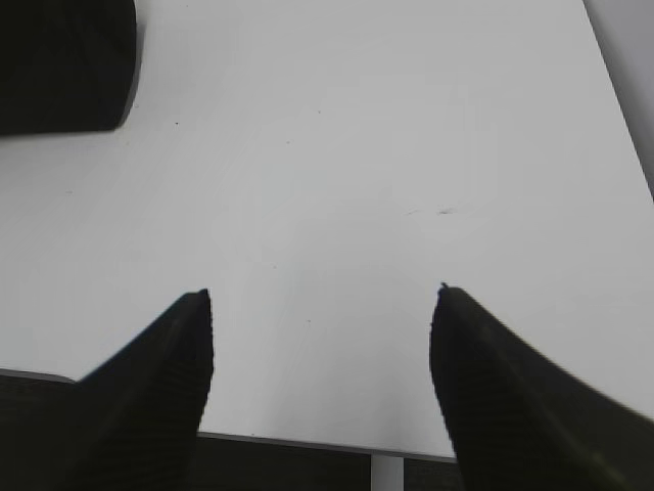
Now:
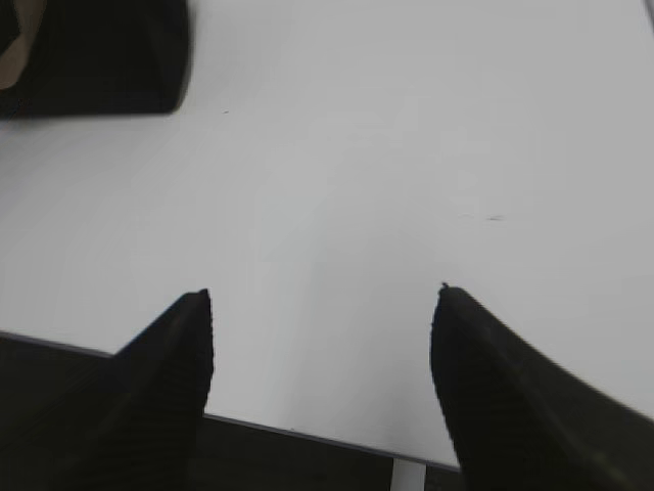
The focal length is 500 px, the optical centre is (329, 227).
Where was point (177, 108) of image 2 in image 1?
[121, 124]
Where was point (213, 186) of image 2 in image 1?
[164, 199]
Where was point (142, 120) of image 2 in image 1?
[88, 137]
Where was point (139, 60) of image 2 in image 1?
[80, 76]
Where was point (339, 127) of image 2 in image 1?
[290, 133]
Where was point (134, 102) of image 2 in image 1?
[78, 119]
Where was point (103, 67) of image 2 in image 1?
[43, 84]
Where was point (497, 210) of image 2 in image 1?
[449, 204]
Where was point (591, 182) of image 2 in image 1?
[536, 172]
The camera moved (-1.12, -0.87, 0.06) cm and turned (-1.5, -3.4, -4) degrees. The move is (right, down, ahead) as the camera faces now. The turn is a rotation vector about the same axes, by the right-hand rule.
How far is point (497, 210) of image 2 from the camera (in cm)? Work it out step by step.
Same point in image 1: (449, 204)
Lens distortion: small
Corrected for the turn = (449, 204) rotated by (1.5, 3.4, 4) degrees = (483, 200)
Disparity in x = 483 - 497 = -14 px
Pixels from centre = 483 - 329 = 154 px
Depth = (focal length * move right - pixels from centre * move ahead) / disparity = (500 * (-1.12) - 154 * 0.06) / (-14) = (-560 - 9.24) / (-14) = -569.24 / (-14) = 40.7 cm
